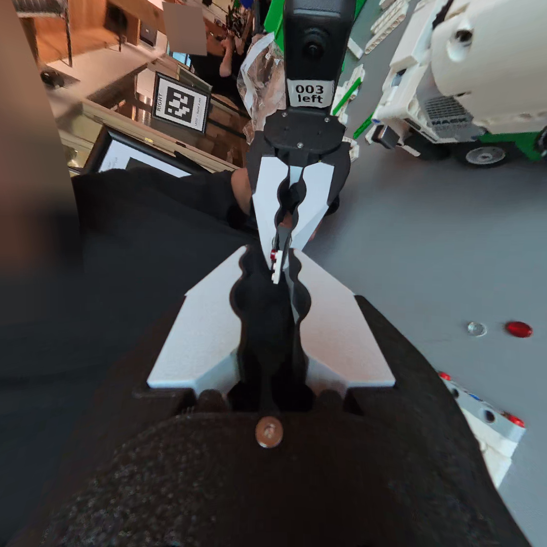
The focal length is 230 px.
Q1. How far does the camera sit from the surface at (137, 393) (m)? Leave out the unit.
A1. 0.06

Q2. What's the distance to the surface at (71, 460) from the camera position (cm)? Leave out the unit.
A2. 5

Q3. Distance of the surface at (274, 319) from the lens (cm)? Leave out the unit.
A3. 30

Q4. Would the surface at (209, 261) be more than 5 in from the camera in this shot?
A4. yes

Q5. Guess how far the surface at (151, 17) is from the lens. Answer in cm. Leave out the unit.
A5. 256

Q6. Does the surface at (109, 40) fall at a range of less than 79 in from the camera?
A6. no

